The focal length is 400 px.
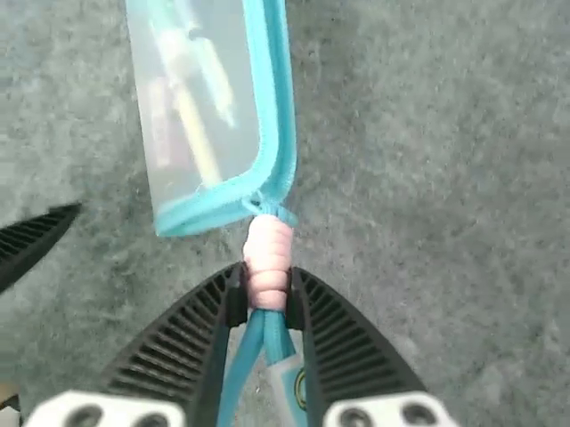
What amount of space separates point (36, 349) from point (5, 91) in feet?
0.608

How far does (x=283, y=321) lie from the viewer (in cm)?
12.5

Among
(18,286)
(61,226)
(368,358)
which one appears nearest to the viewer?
(368,358)

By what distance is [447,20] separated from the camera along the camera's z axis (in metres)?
0.304

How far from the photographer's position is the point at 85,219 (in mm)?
274

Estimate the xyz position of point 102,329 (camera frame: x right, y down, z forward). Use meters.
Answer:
(-0.126, 0.077, 0.266)

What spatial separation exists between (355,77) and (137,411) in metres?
0.265

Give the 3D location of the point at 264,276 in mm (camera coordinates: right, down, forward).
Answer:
(-10, 21, 132)

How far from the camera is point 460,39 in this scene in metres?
0.302

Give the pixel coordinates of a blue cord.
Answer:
(255, 351)

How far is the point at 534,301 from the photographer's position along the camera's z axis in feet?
0.898

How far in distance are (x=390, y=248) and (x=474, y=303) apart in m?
0.067

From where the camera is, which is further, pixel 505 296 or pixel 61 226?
pixel 505 296

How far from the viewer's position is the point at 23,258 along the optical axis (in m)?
0.167

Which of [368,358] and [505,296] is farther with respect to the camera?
[505,296]

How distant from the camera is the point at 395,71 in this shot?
292mm

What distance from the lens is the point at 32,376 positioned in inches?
10.36

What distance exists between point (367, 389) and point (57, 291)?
9.97 inches
